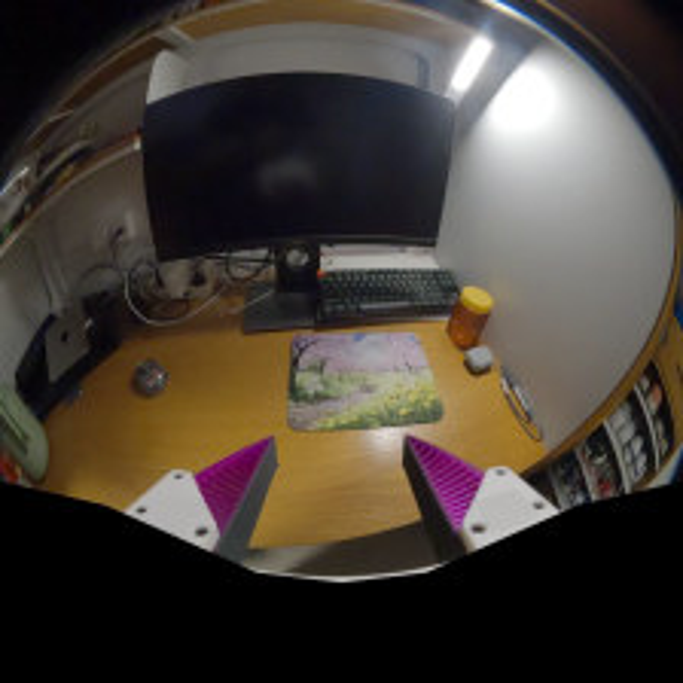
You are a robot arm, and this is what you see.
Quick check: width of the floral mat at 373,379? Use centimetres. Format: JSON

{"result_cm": 26.7}

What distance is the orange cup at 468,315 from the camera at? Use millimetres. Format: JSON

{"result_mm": 511}

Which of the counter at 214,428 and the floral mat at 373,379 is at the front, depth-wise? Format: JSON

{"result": "counter"}

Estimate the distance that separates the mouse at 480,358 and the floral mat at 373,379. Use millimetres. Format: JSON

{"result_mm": 230}

